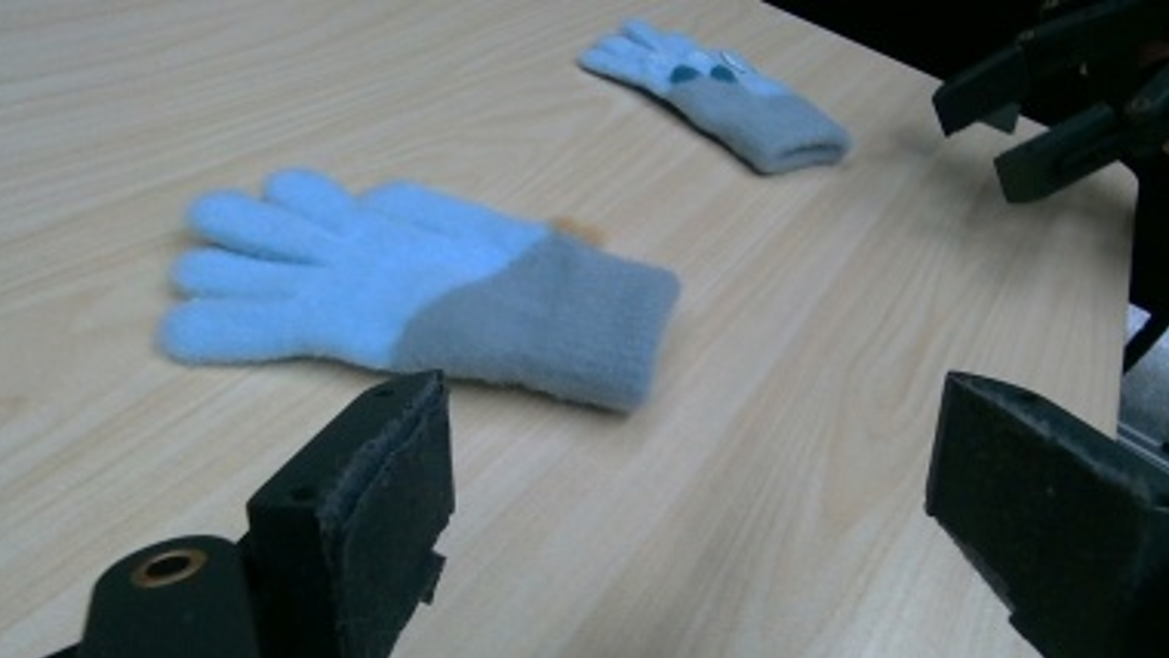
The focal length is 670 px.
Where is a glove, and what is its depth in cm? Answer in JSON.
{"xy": [395, 281], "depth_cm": 18.5}
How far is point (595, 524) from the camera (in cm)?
15.7
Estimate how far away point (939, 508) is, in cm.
9.7
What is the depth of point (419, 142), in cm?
24.9
